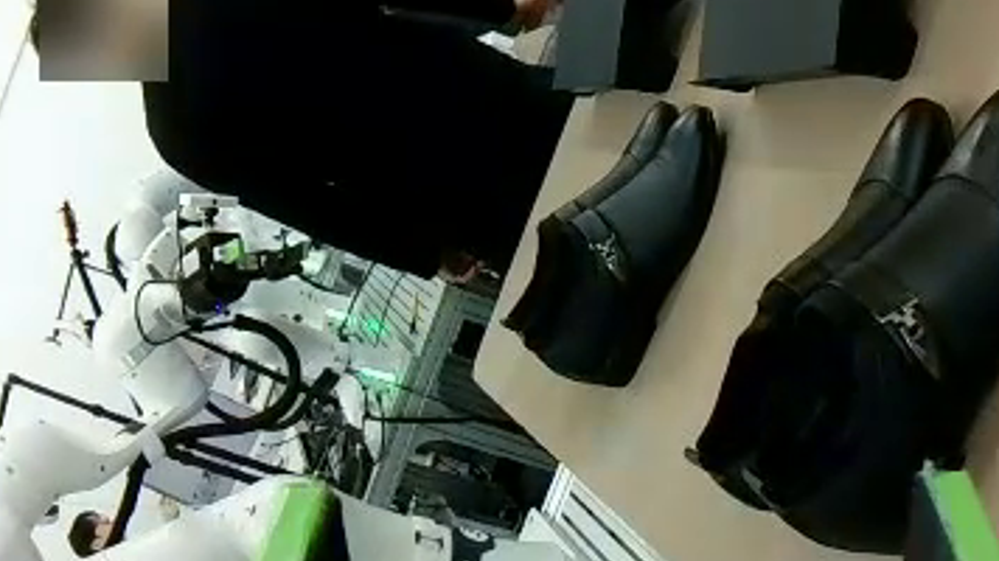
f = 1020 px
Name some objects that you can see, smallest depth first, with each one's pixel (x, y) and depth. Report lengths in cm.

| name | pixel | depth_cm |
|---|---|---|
| black leather shoe | [910, 150] | 59.6 |
| black leather shoe | [618, 259] | 87.7 |
| black leather shoe | [537, 309] | 93.4 |

